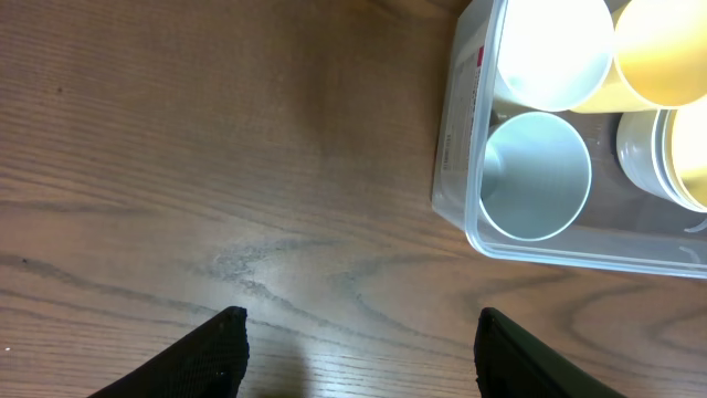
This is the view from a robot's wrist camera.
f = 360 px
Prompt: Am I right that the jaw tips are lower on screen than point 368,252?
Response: Yes

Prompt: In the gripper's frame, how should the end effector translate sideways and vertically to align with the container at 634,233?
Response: Right: 25.7 cm, down: 10.0 cm

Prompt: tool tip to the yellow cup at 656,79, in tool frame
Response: Right: 20.0 cm, up: 4.0 cm, forward: 17.7 cm

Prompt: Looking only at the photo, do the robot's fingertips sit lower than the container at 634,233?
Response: Yes

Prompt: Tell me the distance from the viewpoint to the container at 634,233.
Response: 32.7 cm

